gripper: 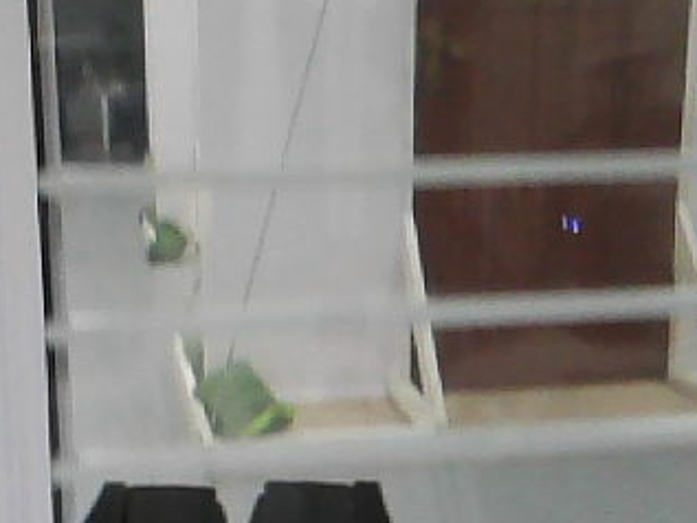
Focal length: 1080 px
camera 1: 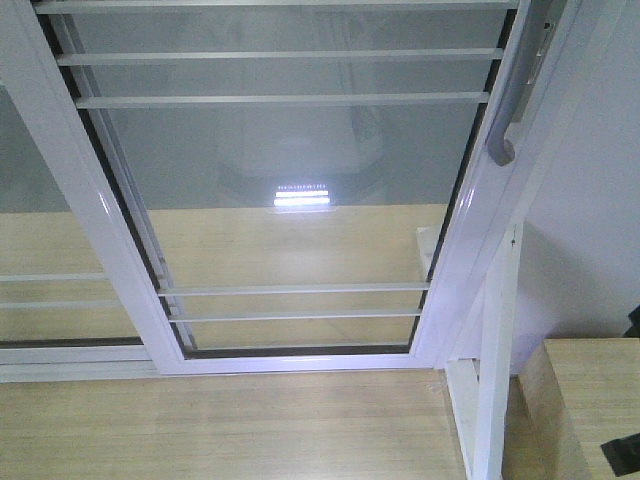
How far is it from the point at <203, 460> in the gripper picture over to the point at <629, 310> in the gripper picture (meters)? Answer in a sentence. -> Between the point at <203, 460> in the gripper picture and the point at <629, 310> in the gripper picture, the distance is 0.243 meters.
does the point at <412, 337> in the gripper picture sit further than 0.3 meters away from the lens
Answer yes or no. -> yes
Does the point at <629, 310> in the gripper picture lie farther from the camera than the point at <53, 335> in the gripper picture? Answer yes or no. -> yes
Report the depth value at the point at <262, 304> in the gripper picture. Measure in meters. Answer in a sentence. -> The camera sees the point at <262, 304> in the gripper picture at a depth of 0.526 meters.
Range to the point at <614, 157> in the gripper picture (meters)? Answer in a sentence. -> Along the camera's viewing axis, the point at <614, 157> in the gripper picture is 0.576 meters out.
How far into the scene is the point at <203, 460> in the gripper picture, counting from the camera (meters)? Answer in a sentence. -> From where the picture was taken, the point at <203, 460> in the gripper picture is about 0.527 meters away.
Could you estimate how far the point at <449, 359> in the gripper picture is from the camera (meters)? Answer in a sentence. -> From the lens, the point at <449, 359> in the gripper picture is about 0.566 meters away.
